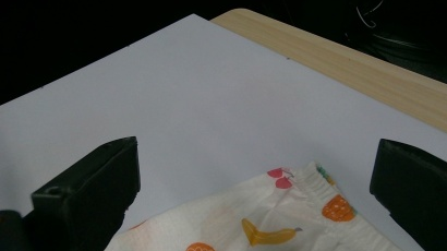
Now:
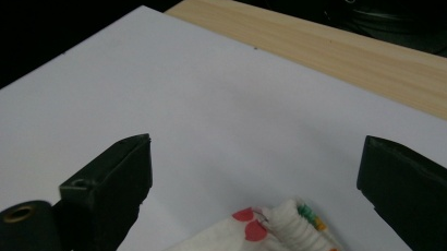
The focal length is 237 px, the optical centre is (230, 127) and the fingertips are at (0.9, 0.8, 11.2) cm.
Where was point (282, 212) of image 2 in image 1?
[305, 168]
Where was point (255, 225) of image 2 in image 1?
[283, 180]
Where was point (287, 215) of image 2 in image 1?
[309, 170]
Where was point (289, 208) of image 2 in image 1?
[310, 166]
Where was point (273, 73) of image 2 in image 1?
[301, 79]
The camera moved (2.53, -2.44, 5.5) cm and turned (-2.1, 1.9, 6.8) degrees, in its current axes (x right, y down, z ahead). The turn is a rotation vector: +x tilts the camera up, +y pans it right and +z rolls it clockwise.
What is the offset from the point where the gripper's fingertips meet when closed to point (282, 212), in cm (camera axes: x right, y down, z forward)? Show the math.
Same point in image 1: (305, 168)
Lens distortion: small
With the camera's turn undone = (305, 168) rotated by (2.1, -1.9, -6.8) degrees = (300, 150)
Shift in y = 150 - 212 = -62 px
Pixels from centre = 150 - 127 = 23 px
Depth = (focal length · move down - pixels from centre · move ahead) / shift = (237 · (-2.44) - 23 · 5.5) / (-62) = (-578.28 - 126.5) / (-62) = -704.78 / (-62) = 11.4 cm
Right of the camera = (x - centre x) · depth / focal length = (282 - 230) · 11.4 / 237 = 2.5 cm
Down from the camera = (y - centre y) · depth / focal length = (212 - 127) · 11.4 / 237 = 4.1 cm
From the fingertips = (right, down, depth) - fingertips = (2.5, 4.1, 11.4) - (0.9, 0.8, 11.2) = (1.6, 3.3, 0.2) cm
Between the fingers? no
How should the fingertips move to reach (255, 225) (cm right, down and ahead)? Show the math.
Same point in image 1: (283, 180)
Lens distortion: small
With the camera's turn undone = (283, 180) rotated by (2.1, -1.9, -6.8) degrees = (280, 165)
Shift in y = 165 - 225 = -60 px
Pixels from centre = 165 - 127 = 38 px
Depth = (focal length · move down - pixels from centre · move ahead) / shift = (237 · (-2.44) - 38 · 5.5) / (-60) = (-578.28 - 209) / (-60) = -787.28 / (-60) = 13.1 cm
Right of the camera = (x - centre x) · depth / focal length = (255 - 230) · 13.1 / 237 = 1.4 cm
Down from the camera = (y - centre y) · depth / focal length = (225 - 127) · 13.1 / 237 = 5.4 cm
From the fingertips = (right, down, depth) - fingertips = (1.4, 5.4, 13.1) - (0.9, 0.8, 11.2) = (0.5, 4.6, 1.9) cm
Between the fingers? no
